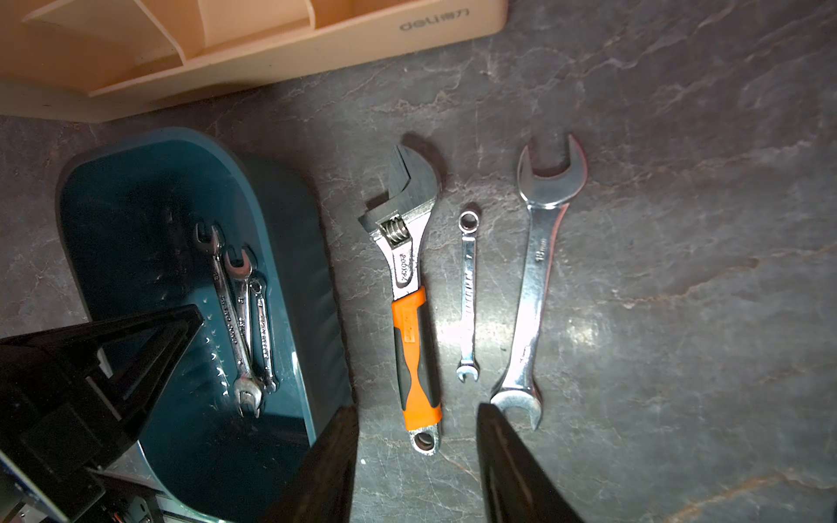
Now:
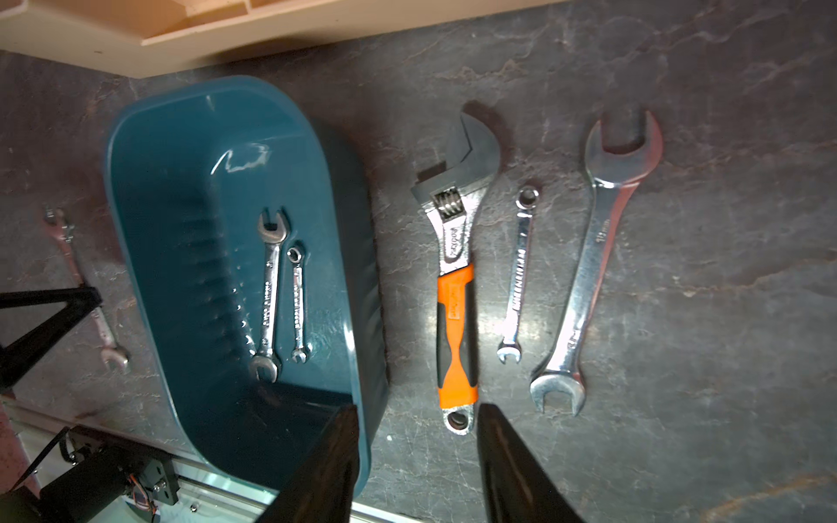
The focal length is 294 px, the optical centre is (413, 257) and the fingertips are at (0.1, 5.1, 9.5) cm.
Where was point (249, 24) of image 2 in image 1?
[185, 74]
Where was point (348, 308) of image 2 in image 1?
[293, 341]
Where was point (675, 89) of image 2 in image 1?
[594, 113]
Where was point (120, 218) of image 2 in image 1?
[76, 263]
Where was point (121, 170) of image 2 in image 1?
[76, 215]
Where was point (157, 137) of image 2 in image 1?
[107, 184]
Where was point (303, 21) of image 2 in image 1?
[237, 68]
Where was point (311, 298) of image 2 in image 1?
[276, 328]
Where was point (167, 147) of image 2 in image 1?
[119, 192]
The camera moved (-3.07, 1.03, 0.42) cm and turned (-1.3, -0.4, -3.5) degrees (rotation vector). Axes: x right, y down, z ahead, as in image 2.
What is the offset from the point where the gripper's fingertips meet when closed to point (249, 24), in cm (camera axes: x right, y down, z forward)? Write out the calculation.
Same point in image 1: (185, 74)
Lens distortion: small
Corrected for the turn = (185, 74) rotated by (1.3, 0.4, 3.5) degrees = (197, 52)
Shift in x = 197 - 249 = -52 px
Pixels from centre = 197 - 413 = -216 px
Depth = (focal length * move right - pixels from centre * move ahead) / shift = (294 * (-3.07) - (-216) * 0.42) / (-52) = (-902.58 - (-90.72)) / (-52) = -811.86 / (-52) = 15.6 cm
Right of the camera ≈ -8.7 cm
Down from the camera ≈ -11.6 cm
From the fingertips = (right, down, depth) - fingertips = (-8.7, -11.6, 15.6) - (0.1, 5.1, 9.5) = (-8.8, -16.7, 6.1) cm
Between the fingers? no
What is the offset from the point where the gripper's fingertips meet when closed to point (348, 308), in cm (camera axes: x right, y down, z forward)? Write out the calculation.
Same point in image 1: (293, 341)
Lens distortion: small
Corrected for the turn = (293, 341) rotated by (1.3, 0.4, 3.5) degrees = (291, 326)
Shift in x = 291 - 348 = -57 px
Pixels from centre = 291 - 413 = -122 px
Depth = (focal length * move right - pixels from centre * move ahead) / shift = (294 * (-3.07) - (-122) * 0.42) / (-57) = (-902.58 - (-51.24)) / (-57) = -851.34 / (-57) = 14.9 cm
Right of the camera ≈ -3.3 cm
Down from the camera ≈ 2.4 cm
From the fingertips = (right, down, depth) - fingertips = (-3.3, 2.4, 14.9) - (0.1, 5.1, 9.5) = (-3.4, -2.7, 5.4) cm
Between the fingers? no
